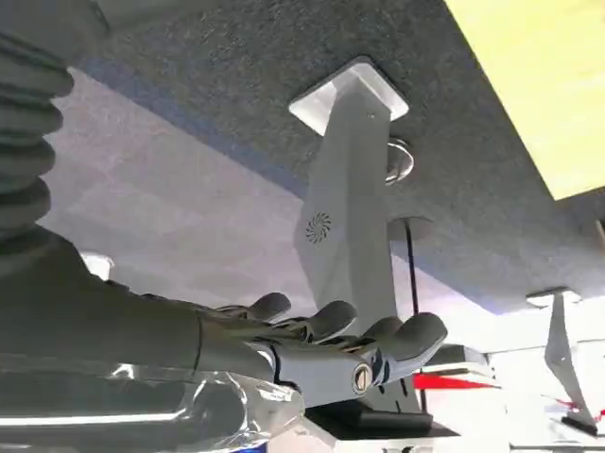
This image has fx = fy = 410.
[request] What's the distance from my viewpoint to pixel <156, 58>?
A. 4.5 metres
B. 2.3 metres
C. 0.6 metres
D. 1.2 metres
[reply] D
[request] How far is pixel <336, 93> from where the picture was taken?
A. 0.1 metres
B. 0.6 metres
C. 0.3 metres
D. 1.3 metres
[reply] D
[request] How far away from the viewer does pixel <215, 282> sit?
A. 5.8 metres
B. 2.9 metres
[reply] B
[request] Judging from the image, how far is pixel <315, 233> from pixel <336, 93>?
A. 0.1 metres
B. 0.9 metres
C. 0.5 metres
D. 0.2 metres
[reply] C
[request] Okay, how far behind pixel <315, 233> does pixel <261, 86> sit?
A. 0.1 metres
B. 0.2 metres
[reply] B
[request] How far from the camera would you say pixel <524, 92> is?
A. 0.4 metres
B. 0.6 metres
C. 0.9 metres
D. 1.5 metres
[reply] A
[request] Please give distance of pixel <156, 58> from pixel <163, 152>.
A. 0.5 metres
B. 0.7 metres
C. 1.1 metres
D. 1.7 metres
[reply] A
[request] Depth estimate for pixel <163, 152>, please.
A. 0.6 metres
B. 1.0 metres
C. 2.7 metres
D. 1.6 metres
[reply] D
